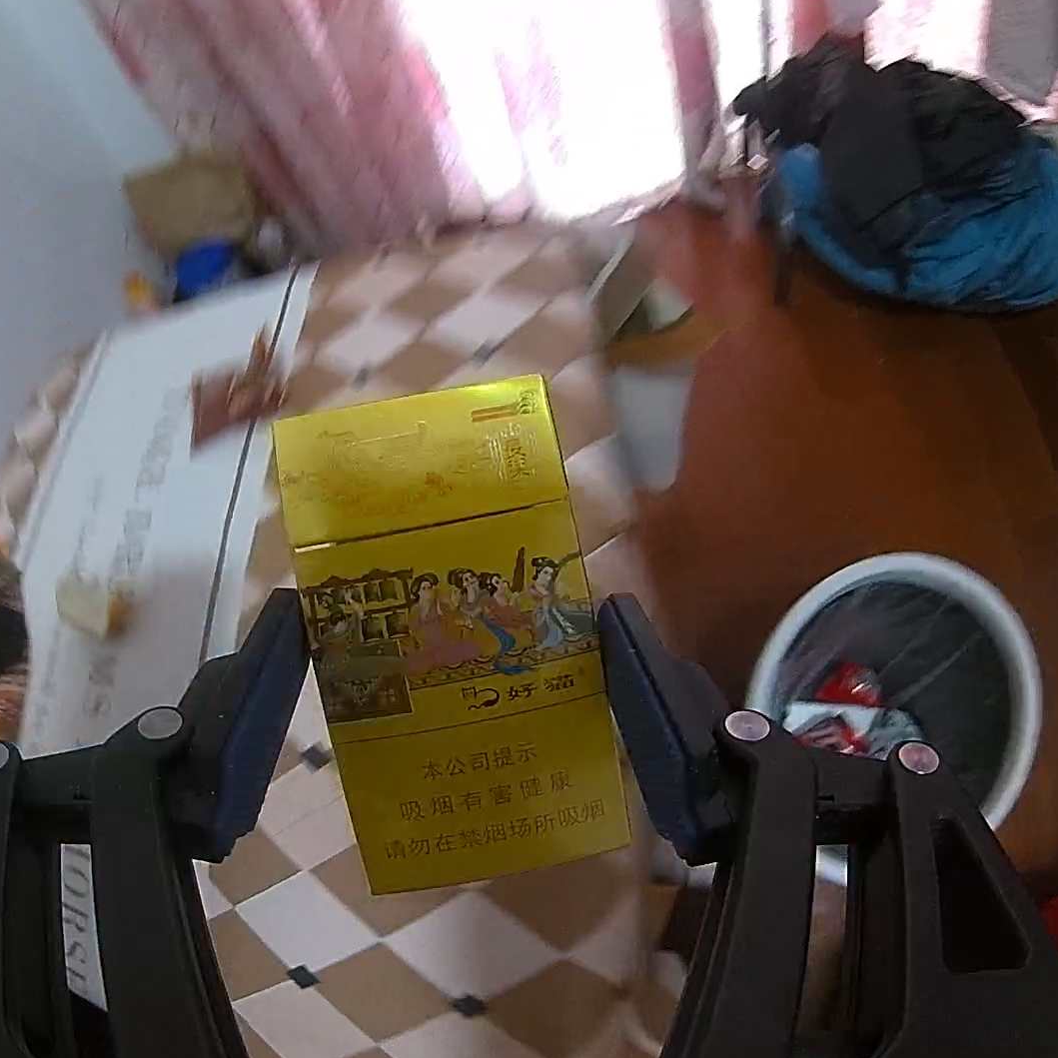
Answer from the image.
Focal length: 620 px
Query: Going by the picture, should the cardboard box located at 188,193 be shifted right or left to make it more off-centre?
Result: Left.
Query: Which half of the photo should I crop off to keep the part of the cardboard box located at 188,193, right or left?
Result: Right.
